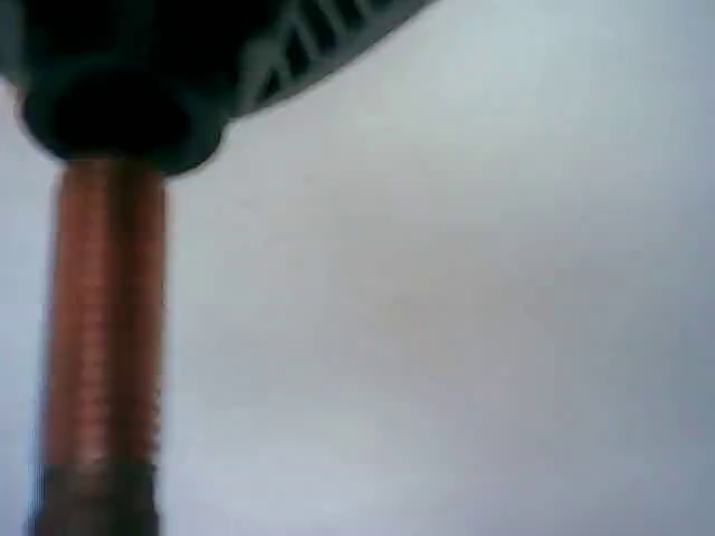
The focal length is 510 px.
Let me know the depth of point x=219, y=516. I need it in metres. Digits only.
0.188
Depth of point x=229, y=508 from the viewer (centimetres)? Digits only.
19.0
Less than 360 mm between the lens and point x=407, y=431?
yes
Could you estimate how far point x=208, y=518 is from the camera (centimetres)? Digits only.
18.7
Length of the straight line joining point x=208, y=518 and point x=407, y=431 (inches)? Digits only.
3.3
